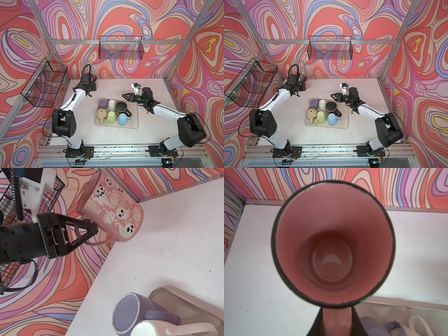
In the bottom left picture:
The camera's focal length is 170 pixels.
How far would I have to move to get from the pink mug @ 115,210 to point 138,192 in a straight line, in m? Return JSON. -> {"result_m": 0.471}
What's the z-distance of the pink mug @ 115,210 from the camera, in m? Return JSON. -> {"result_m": 0.332}
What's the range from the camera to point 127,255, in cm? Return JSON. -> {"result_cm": 58.9}
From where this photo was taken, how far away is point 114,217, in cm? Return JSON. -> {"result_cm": 33.5}
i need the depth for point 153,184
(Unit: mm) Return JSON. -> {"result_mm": 659}
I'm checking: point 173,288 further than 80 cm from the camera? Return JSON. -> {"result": false}
